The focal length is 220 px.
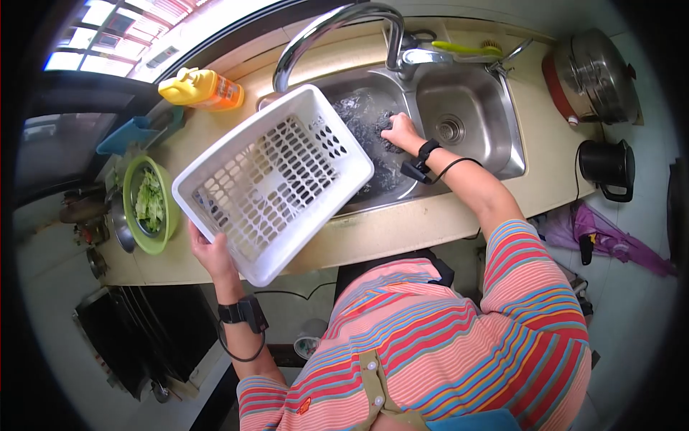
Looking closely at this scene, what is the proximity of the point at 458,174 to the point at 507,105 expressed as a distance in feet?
1.29

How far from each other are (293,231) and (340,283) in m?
0.26

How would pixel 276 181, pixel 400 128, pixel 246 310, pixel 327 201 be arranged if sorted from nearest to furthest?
pixel 246 310 → pixel 400 128 → pixel 276 181 → pixel 327 201

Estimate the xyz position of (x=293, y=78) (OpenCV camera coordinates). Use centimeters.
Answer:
(-14.6, -35.3, 47.8)

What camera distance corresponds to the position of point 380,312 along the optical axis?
30.1 centimetres

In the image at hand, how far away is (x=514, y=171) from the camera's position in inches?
19.82

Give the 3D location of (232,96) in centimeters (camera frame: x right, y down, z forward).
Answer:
(-28.9, -29.4, 43.2)

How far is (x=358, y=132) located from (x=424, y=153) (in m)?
0.27

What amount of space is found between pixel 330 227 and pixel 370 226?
0.331 feet

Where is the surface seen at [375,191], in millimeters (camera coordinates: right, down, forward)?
(79, -70, 658)

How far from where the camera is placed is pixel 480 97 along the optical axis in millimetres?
563

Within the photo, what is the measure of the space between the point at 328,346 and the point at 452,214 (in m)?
0.43

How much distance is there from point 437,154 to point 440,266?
24.6cm

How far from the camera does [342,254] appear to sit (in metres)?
0.57

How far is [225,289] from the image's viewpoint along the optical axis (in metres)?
0.32

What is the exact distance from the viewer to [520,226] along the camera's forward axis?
0.749 ft

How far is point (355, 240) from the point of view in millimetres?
559

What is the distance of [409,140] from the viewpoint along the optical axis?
0.45 meters

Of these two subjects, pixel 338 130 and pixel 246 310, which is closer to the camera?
pixel 246 310

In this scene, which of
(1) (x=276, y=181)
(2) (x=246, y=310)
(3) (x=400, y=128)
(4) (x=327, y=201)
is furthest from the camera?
(4) (x=327, y=201)

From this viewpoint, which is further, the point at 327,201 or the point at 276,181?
the point at 327,201

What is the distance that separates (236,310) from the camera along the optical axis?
32.1 centimetres
